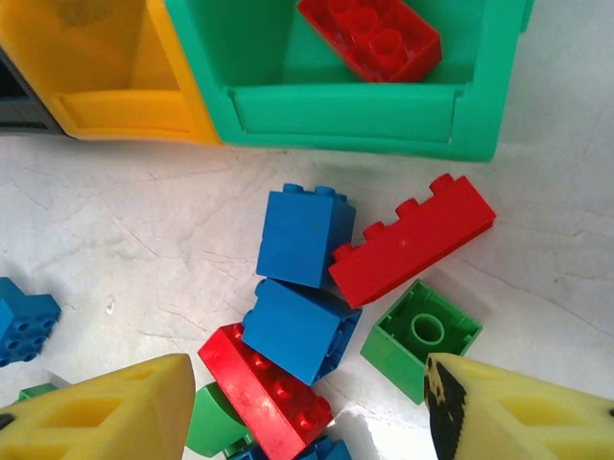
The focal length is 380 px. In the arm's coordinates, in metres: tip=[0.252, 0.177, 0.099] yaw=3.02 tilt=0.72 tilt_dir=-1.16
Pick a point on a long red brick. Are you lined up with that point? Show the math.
Long red brick: pixel (413, 240)
Where the gripper would land if lowered vertically: (371, 340)
Error right in the picture ≈ 0.019 m
Error up in the picture ≈ 0.038 m
Picture right, in the arm's axes = (cos(yaw), sin(yaw)) = (cos(3.02), sin(3.02)) = (-0.993, 0.121)
Picture up, in the arm's axes = (-sin(yaw), cos(yaw)) = (-0.121, -0.993)
Move = error right * picture right + error up * picture up = 0.019 * (-0.993, 0.121) + 0.038 * (-0.121, -0.993) = (-0.023, -0.035) m
New position = tip + move = (0.252, 0.177) + (-0.023, -0.035) = (0.229, 0.142) m
Distance to move = sqrt((-0.023)^2 + (-0.035)^2) = 0.042 m
Lined up (within 0.02 m)? 0.042 >= 0.02, so no
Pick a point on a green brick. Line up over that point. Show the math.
Green brick: pixel (422, 335)
Where the gripper would land if lowered vertically: (371, 340)
Error right in the picture ≈ 0.018 m
Error up in the picture ≈ 0.000 m
Picture right, in the arm's axes = (cos(yaw), sin(yaw)) = (cos(3.02), sin(3.02)) = (-0.993, 0.121)
Picture up, in the arm's axes = (-sin(yaw), cos(yaw)) = (-0.121, -0.993)
Move = error right * picture right + error up * picture up = 0.018 * (-0.993, 0.121) + 0.000 * (-0.121, -0.993) = (-0.018, 0.002) m
New position = tip + move = (0.252, 0.177) + (-0.018, 0.002) = (0.234, 0.179) m
Distance to move = sqrt((-0.018)^2 + 0.002^2) = 0.018 m
Lined up to begin with (within 0.02 m)? 0.018 < 0.02, so yes
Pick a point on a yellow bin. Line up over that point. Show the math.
Yellow bin: pixel (106, 67)
Where the gripper would land if lowered vertically: (371, 340)
Error right in the picture ≈ -0.167 m
Error up in the picture ≈ 0.161 m
Picture right, in the arm's axes = (cos(yaw), sin(yaw)) = (cos(3.02), sin(3.02)) = (-0.993, 0.121)
Picture up, in the arm's axes = (-sin(yaw), cos(yaw)) = (-0.121, -0.993)
Move = error right * picture right + error up * picture up = -0.167 * (-0.993, 0.121) + 0.161 * (-0.121, -0.993) = (0.146, -0.180) m
New position = tip + move = (0.252, 0.177) + (0.146, -0.180) = (0.398, -0.003) m
Distance to move = sqrt(0.146^2 + (-0.180)^2) = 0.232 m
Lined up to begin with (within 0.02 m)? 0.232 >= 0.02, so no
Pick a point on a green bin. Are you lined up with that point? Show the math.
Green bin: pixel (365, 105)
Where the gripper would land if lowered vertically: (371, 340)
Error right in the picture ≈ 0.005 m
Error up in the picture ≈ 0.088 m
Picture right, in the arm's axes = (cos(yaw), sin(yaw)) = (cos(3.02), sin(3.02)) = (-0.993, 0.121)
Picture up, in the arm's axes = (-sin(yaw), cos(yaw)) = (-0.121, -0.993)
Move = error right * picture right + error up * picture up = 0.005 * (-0.993, 0.121) + 0.088 * (-0.121, -0.993) = (-0.016, -0.087) m
New position = tip + move = (0.252, 0.177) + (-0.016, -0.087) = (0.236, 0.090) m
Distance to move = sqrt((-0.016)^2 + (-0.087)^2) = 0.088 m
Lined up (within 0.02 m)? 0.088 >= 0.02, so no
